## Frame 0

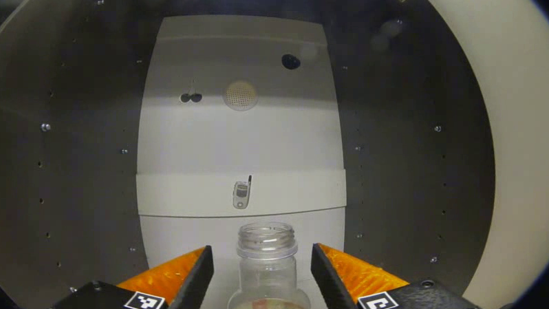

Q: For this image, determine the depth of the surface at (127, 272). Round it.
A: 8 in from the camera.
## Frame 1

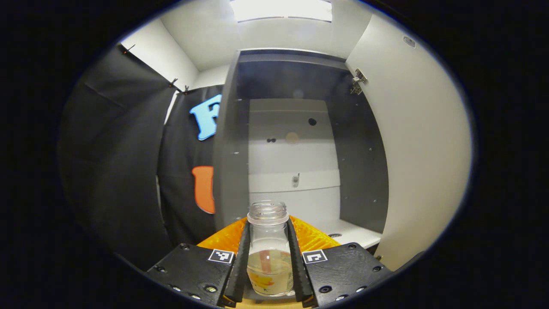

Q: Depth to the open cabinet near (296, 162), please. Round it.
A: The depth is 19 in.
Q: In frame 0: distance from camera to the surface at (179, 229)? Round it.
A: Somewhere near 11 in.
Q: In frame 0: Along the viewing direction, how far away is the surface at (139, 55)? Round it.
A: It's 10 in away.
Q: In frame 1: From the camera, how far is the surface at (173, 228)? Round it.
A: 22 in, roughly.
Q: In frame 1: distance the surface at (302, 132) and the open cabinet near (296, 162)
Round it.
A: Around 5 in, point to point.
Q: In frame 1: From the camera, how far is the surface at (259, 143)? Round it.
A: Somewhere near 19 in.
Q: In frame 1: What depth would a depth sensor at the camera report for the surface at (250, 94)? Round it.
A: 19 in or so.
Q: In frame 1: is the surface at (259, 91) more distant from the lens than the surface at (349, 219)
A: yes
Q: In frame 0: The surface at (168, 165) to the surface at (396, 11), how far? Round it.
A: That's roughly 15 in.
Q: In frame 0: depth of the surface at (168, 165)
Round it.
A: About 11 in.
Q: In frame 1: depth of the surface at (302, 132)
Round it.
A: 20 in or so.
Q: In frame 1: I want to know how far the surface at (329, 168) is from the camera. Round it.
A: The camera is 18 in from the surface at (329, 168).
